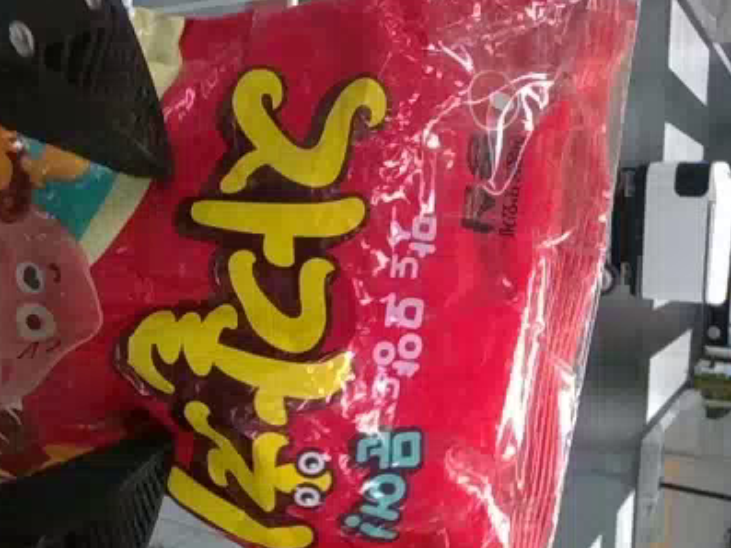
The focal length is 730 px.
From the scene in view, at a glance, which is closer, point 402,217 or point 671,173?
point 402,217

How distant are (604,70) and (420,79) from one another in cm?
4.7

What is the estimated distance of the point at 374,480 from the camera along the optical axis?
160 mm

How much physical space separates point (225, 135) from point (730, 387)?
7.643m

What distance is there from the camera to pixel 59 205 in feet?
0.606

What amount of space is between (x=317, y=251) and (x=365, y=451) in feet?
0.151

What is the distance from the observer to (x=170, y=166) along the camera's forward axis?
0.575 feet

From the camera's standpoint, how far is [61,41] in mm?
132

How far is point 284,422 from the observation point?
0.161 metres

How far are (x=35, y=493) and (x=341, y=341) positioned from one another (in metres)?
0.065

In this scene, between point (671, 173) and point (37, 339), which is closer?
point (37, 339)

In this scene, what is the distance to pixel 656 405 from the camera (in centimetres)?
556.4

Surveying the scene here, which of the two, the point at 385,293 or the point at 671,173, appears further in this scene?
the point at 671,173

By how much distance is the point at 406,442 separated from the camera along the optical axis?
16.0 centimetres

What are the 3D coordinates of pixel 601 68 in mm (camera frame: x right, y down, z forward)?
(57, -50, 173)

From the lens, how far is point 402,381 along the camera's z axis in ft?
0.528

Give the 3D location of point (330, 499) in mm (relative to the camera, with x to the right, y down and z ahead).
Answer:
(-8, 51, 162)

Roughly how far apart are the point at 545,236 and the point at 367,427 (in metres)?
0.060

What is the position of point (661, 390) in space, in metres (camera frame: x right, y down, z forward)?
(2.428, 0.962, 5.716)

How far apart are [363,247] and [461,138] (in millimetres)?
33

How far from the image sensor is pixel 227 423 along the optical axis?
16.4 cm
